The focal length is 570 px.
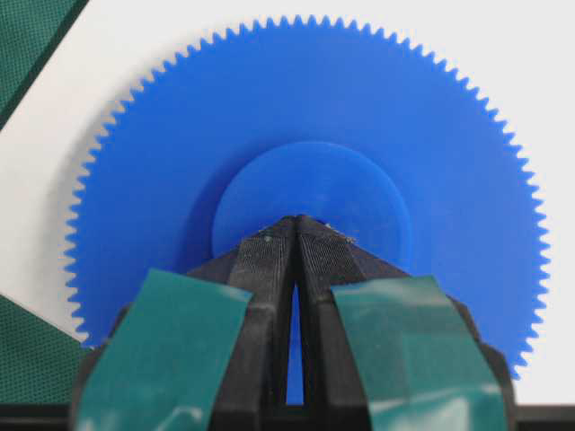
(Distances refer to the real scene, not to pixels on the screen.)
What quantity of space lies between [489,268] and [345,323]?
0.274ft

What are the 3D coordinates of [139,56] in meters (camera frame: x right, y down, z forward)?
(-0.041, -0.046, 0.170)

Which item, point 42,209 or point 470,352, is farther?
point 42,209

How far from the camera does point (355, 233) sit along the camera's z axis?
150mm

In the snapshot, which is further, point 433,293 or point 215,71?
point 215,71

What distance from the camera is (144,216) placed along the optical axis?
152 mm

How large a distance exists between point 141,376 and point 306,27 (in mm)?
113

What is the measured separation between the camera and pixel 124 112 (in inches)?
6.05

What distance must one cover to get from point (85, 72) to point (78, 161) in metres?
0.027

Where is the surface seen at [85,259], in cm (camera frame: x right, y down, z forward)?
(-5.1, 1.2, 15.1)

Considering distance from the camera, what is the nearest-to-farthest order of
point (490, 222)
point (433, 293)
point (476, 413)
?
point (476, 413), point (433, 293), point (490, 222)

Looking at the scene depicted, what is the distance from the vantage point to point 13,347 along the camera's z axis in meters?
0.163

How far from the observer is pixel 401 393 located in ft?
0.213

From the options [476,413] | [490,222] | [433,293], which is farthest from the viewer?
[490,222]

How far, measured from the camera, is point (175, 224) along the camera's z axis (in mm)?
152

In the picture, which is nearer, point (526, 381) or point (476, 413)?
point (476, 413)

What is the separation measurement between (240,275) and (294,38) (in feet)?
0.255

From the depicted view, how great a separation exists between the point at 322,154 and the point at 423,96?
0.031 m

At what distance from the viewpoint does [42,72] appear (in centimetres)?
17.0

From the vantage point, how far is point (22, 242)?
166 mm

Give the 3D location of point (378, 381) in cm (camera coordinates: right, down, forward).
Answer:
(1.2, 2.0, 6.7)

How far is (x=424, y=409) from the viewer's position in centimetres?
6.3
